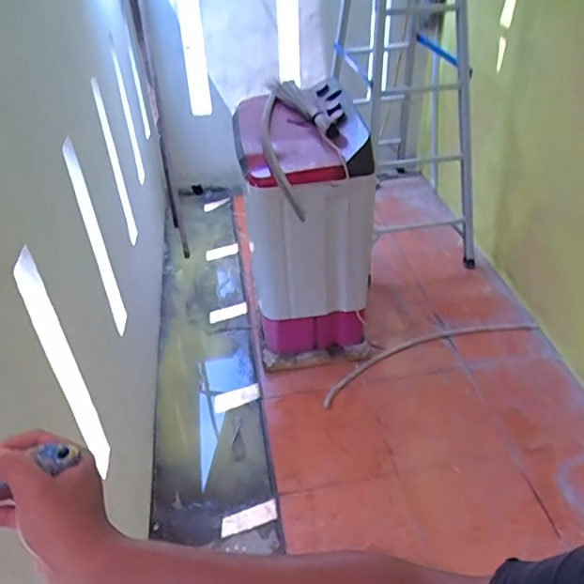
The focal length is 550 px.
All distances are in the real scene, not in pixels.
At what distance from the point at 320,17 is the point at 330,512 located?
1827 millimetres

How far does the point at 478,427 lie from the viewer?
1811 mm

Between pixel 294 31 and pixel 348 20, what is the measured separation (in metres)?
0.389

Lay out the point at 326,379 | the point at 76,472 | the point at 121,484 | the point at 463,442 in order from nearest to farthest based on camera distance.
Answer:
the point at 76,472 < the point at 121,484 < the point at 463,442 < the point at 326,379

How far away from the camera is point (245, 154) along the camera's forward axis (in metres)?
1.669

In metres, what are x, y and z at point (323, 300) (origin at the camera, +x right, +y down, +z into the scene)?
(0.104, 0.029, 1.798)

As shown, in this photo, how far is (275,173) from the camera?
153.6 cm

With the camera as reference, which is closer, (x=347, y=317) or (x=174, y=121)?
(x=347, y=317)

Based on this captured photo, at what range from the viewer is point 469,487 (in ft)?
5.715

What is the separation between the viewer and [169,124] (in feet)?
8.280

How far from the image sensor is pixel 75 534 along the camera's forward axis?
1.311ft

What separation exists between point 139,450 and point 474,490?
41.83 inches

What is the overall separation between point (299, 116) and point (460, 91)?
63.5cm

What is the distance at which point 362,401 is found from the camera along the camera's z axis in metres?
1.898

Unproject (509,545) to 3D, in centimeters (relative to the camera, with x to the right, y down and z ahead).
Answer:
(65.7, 76.8, 164.9)

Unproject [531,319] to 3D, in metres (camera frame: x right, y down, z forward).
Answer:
(0.942, 0.109, 2.143)

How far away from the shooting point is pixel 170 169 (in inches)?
103.45

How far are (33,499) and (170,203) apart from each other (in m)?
2.328

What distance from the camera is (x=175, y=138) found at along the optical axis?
258.1 centimetres

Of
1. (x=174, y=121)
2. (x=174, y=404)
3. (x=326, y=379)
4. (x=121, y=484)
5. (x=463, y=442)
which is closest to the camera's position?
(x=121, y=484)

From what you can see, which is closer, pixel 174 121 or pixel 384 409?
pixel 384 409

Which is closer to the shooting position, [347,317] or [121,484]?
[121,484]

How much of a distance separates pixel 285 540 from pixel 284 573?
1.257 metres
